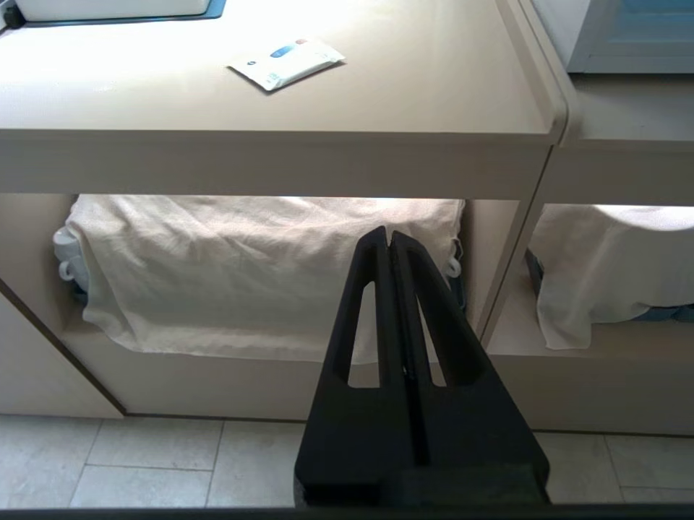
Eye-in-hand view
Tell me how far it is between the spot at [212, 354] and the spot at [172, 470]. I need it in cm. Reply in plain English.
The vector from the spot at [212, 354] to the spot at [172, 470] has a length of 45.3 centimeters.
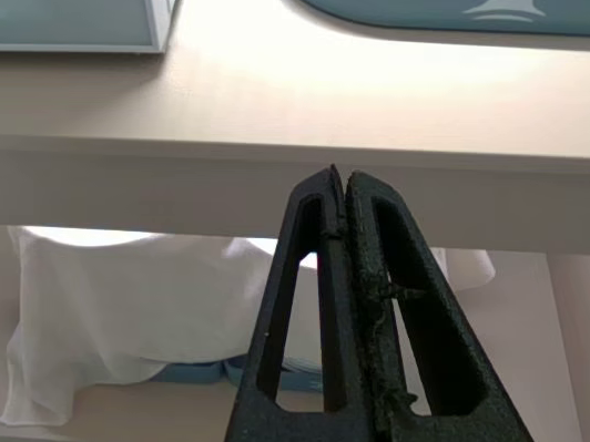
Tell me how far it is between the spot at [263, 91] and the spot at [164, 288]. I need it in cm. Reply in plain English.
The vector from the spot at [263, 91] to the spot at [164, 288] has a length of 34.4 centimeters.
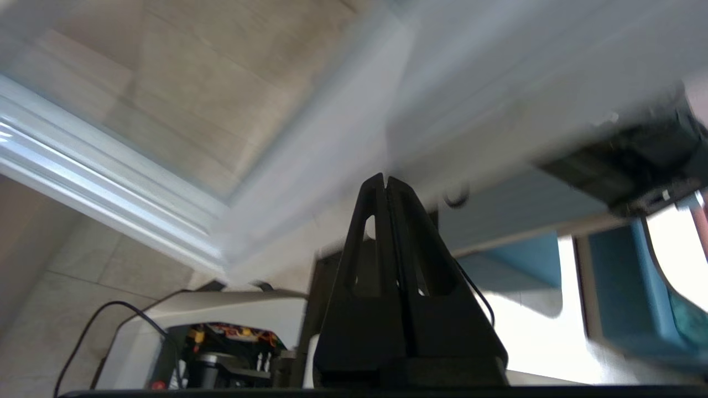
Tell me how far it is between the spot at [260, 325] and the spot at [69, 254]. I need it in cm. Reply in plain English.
The vector from the spot at [260, 325] to the spot at [69, 254] has a length of 57.4 centimeters.
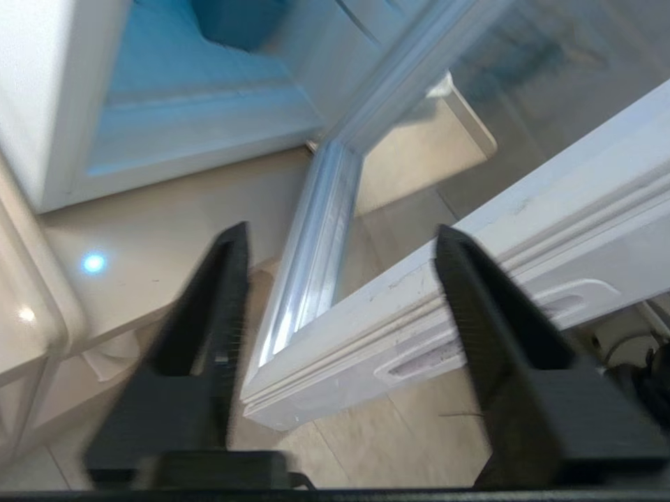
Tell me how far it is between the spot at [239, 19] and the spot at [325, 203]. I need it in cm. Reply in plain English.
The vector from the spot at [239, 19] to the spot at [325, 203] has a length of 23.0 centimeters.
